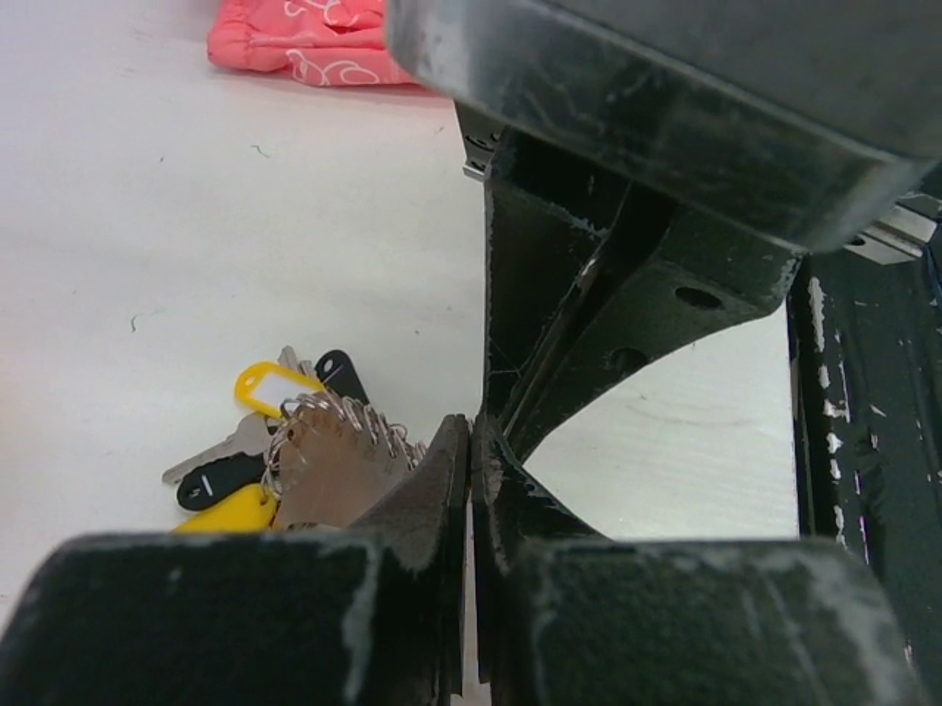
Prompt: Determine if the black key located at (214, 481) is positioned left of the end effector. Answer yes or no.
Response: yes

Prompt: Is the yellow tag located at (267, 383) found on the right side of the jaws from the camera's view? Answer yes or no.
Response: no

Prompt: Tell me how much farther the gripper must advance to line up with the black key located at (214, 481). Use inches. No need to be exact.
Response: 1 inch along the approach axis.

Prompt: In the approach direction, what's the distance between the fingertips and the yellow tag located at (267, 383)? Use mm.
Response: About 70 millimeters, forward only.

